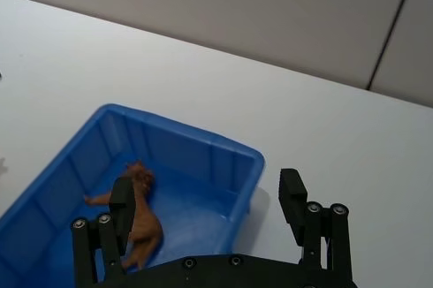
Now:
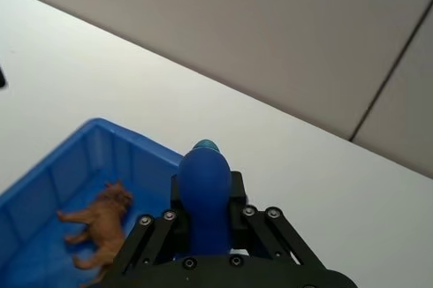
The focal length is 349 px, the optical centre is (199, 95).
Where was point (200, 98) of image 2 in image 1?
[209, 71]
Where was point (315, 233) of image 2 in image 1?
[340, 185]
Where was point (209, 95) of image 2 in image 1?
[218, 67]
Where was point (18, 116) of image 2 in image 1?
[36, 115]
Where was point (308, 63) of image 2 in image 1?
[312, 17]
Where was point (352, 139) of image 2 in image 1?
[369, 87]
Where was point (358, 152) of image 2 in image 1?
[375, 100]
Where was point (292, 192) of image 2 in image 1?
[312, 148]
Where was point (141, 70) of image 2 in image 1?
[148, 53]
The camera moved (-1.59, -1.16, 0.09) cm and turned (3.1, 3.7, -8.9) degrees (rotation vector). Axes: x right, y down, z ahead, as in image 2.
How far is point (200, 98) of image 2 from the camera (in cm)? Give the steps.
Same point in image 1: (209, 71)
Lens distortion: small
Corrected for the turn = (209, 71) rotated by (-3.1, -3.7, 8.9) degrees = (189, 90)
Disparity in x = 189 - 200 = -11 px
Pixels from centre = 189 - 199 = -10 px
Depth = (focal length * move right - pixels from centre * move ahead) / disparity = (349 * (-1.59) - (-10) * 0.09) / (-11) = (-554.91 - (-0.9)) / (-11) = -554.01 / (-11) = 50.4 cm
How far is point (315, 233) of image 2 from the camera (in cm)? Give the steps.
Same point in image 1: (340, 185)
Lens distortion: small
Corrected for the turn = (340, 185) rotated by (-3.1, -3.7, 8.9) degrees = (300, 222)
Disparity in x = 300 - 315 = -15 px
Pixels from centre = 300 - 199 = 101 px
Depth = (focal length * move right - pixels from centre * move ahead) / disparity = (349 * (-1.59) - 101 * 0.09) / (-15) = (-554.91 - 9.09) / (-15) = -564 / (-15) = 37.6 cm
